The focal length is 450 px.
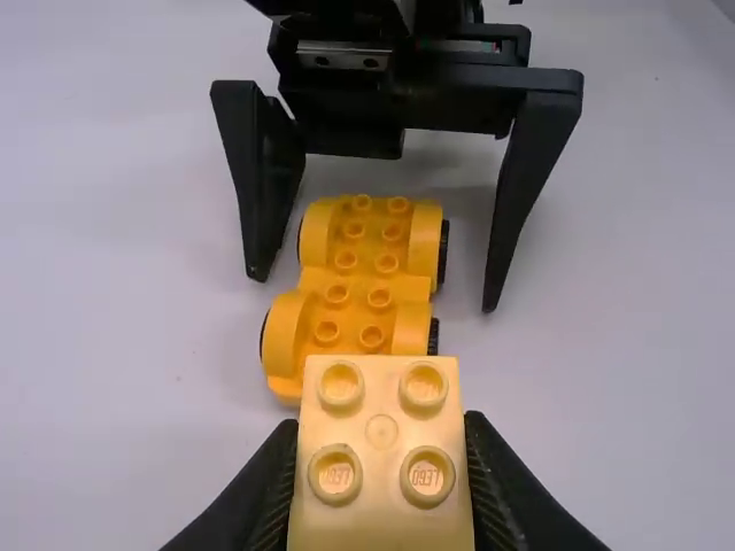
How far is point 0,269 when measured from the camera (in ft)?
0.711

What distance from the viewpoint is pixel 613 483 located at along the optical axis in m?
0.145

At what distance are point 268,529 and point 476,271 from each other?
153 mm

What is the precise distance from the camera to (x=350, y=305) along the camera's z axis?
168mm

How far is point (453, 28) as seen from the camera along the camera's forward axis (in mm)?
166

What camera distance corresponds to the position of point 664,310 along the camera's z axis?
182mm

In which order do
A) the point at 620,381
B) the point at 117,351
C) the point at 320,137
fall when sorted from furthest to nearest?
the point at 320,137
the point at 117,351
the point at 620,381

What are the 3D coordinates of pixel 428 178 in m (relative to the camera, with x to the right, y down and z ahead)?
(0.027, -0.053, 0.236)

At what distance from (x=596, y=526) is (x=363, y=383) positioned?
0.103 meters

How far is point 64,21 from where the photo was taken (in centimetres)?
38.1

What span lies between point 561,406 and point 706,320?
2.91 inches

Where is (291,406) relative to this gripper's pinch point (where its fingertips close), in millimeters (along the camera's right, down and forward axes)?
(-33, 13, 72)

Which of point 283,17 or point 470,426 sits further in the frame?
point 283,17

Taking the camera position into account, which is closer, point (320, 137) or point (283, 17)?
point (283, 17)

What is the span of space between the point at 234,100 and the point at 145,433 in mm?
130

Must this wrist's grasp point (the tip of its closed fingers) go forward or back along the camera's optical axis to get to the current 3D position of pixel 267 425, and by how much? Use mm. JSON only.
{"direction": "forward", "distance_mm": 68}

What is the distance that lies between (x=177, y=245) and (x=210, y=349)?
0.213 ft

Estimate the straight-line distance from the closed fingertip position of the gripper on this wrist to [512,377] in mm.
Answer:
90

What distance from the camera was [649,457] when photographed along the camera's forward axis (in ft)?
0.489

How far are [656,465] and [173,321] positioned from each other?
191 millimetres

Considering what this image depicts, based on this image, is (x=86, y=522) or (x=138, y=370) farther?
(x=138, y=370)

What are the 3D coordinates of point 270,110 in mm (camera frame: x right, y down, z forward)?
(-44, -70, 184)

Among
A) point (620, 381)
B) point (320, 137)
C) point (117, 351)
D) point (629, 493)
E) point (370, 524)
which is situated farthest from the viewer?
point (320, 137)

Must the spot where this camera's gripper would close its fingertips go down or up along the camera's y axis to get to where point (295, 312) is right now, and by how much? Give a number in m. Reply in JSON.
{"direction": "up", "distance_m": 0.023}

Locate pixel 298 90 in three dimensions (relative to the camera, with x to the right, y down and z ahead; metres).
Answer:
(-0.034, -0.081, 0.190)

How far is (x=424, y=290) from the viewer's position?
169mm

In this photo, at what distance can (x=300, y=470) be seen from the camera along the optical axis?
8.2 cm
